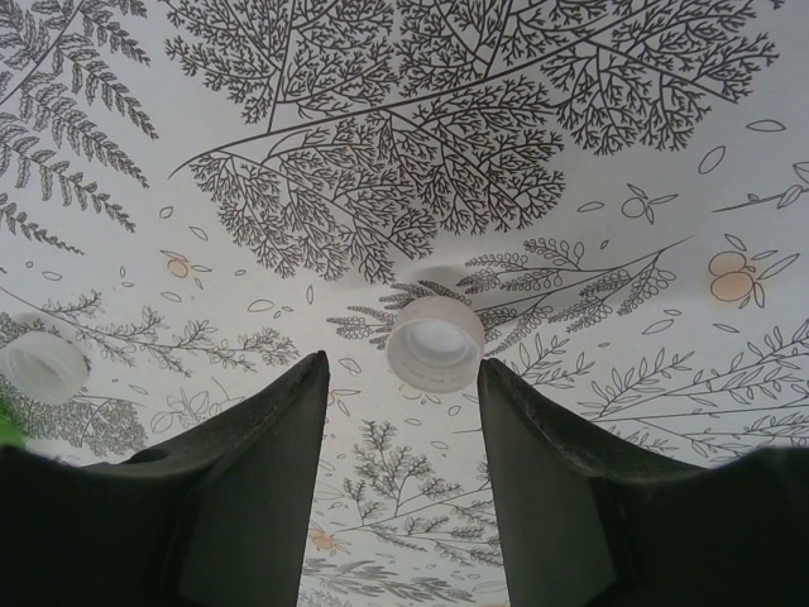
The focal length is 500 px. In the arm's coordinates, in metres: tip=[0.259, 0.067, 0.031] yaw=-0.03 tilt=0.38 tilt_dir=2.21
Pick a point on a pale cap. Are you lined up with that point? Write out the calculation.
Pale cap: pixel (436, 342)
Where the gripper would land: (411, 339)
Error right in the image ≈ 0.007 m
Error up in the image ≈ -0.001 m
Image right, in the arm's axes = (cos(yaw), sin(yaw)) = (cos(-0.03), sin(-0.03)) = (1.000, -0.030)
Image up, in the arm's axes = (-sin(yaw), cos(yaw)) = (0.030, 1.000)
Move = error right × image right + error up × image up = 0.007 × (1.000, -0.030) + (-0.001) × (0.030, 1.000) = (0.007, -0.001) m
Goal = tip + move = (0.259, 0.067) + (0.007, -0.001) = (0.266, 0.066) m
Length of the move = √(0.007² + (-0.001)²) = 0.007 m
Lined up (within 0.02 m)? 0.007 < 0.02, so yes
